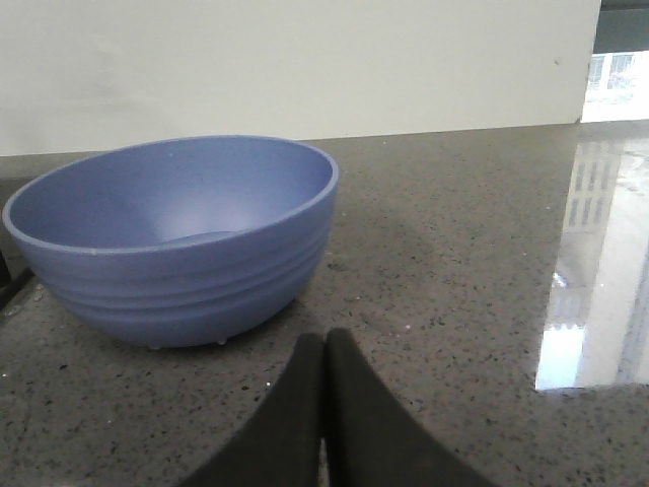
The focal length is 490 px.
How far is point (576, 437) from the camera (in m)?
0.184
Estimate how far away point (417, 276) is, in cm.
28.8
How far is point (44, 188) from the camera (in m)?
0.247
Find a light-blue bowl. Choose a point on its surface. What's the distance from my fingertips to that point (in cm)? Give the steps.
Where the fingertips would meet: at (331, 367), depth ≈ 11.7 cm
Light-blue bowl: at (102, 223), depth ≈ 27.9 cm
Forward = object depth - fingertip depth = 27.9 - 11.7 = 16.2 cm
Right of the fingertips ≈ -12.7 cm
Down from the fingertips ≈ -3.7 cm
Straight-line distance = √(forward² + right² + down²) = √(16.2² + (-12.7)² + (-3.7)²) = 20.9 cm
